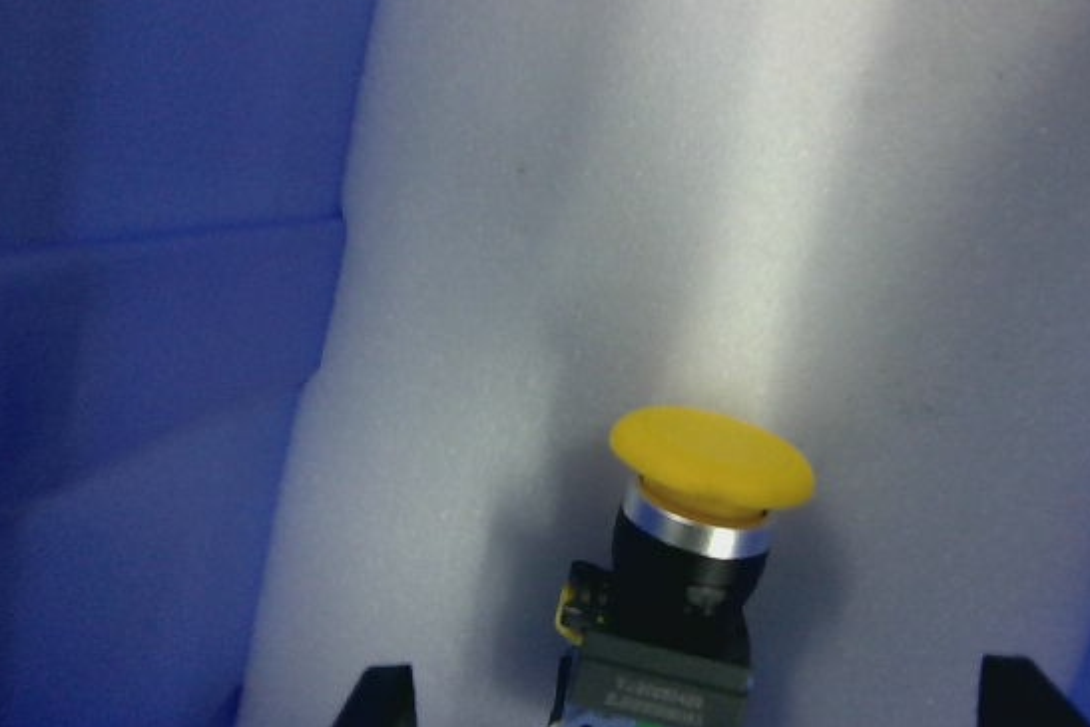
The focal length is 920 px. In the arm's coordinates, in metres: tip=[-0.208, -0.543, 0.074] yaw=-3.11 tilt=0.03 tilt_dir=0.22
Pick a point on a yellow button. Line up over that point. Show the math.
Yellow button: pixel (710, 469)
Where the gripper would land: (691, 661)
Error right in the image ≈ 0.004 m
Error up in the image ≈ 0.034 m
Image right, in the arm's axes = (cos(yaw), sin(yaw)) = (cos(-3.11), sin(-3.11)) = (-1.000, -0.032)
Image up, in the arm's axes = (-sin(yaw), cos(yaw)) = (0.032, -1.000)
Move = error right × image right + error up × image up = 0.004 × (-1.000, -0.032) + 0.034 × (0.032, -1.000) = (-0.003, -0.034) m
Target = tip + move = (-0.208, -0.543) + (-0.003, -0.034) = (-0.211, -0.577) m
Length of the move = √((-0.003)² + (-0.034)²) = 0.034 m
Lined up before the move (within 0.02 m)? 0.034 ≥ 0.02, so no
